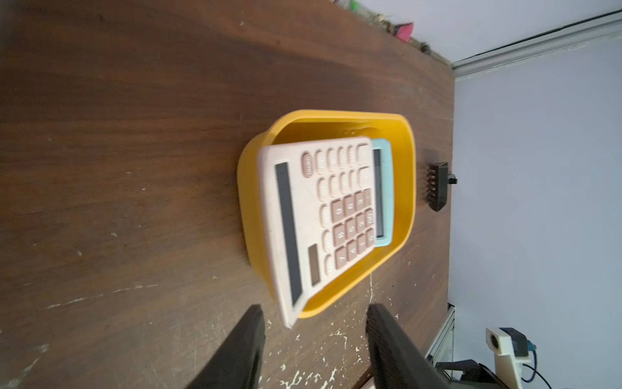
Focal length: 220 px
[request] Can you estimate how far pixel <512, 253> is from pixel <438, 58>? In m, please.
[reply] Approx. 0.535 m
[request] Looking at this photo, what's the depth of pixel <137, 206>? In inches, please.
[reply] Approx. 6.2 in
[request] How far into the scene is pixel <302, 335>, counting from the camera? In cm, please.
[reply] Approx. 27.9 cm
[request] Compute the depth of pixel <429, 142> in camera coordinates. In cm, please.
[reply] Approx. 50.8 cm
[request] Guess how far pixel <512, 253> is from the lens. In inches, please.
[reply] Approx. 23.9 in
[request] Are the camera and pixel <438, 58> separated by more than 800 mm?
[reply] No
